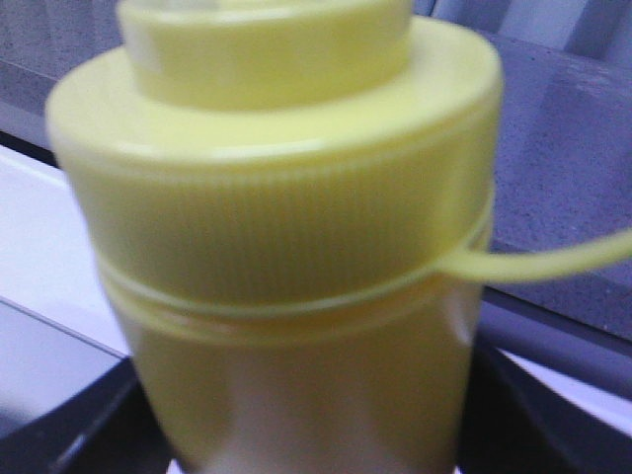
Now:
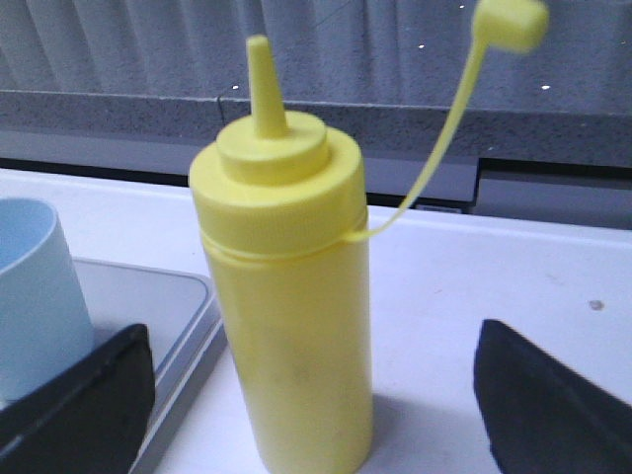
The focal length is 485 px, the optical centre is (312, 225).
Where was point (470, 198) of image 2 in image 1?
hidden
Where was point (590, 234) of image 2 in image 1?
[579, 393]
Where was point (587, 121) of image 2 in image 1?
[615, 289]
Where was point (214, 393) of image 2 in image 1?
out of view
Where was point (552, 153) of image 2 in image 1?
[567, 306]
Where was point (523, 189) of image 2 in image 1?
[523, 323]
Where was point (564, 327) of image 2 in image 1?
out of view
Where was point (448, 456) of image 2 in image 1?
out of view
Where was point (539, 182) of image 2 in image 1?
[542, 322]
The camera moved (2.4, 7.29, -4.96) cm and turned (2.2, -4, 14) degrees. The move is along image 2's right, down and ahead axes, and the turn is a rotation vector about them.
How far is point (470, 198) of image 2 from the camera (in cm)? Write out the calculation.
In image 1: hidden, so can't triangulate
Estimated depth ≈ 42.0 cm
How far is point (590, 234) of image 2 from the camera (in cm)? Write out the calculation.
In image 1: (579, 393)
Lens distortion: small
Corrected for the turn = (579, 393) rotated by (-2.2, 4, -14) degrees = (666, 344)
Disparity in y = 344 - 234 = 110 px
Pixels from centre = 344 - 225 = 119 px
Depth = (focal length · move down - pixels from centre · move ahead) / disparity = (485 · 7.29 - 119 · (-4.96)) / 110 = (3535.65 - (-590.24)) / 110 = 4125.89 / 110 = 37.5 cm
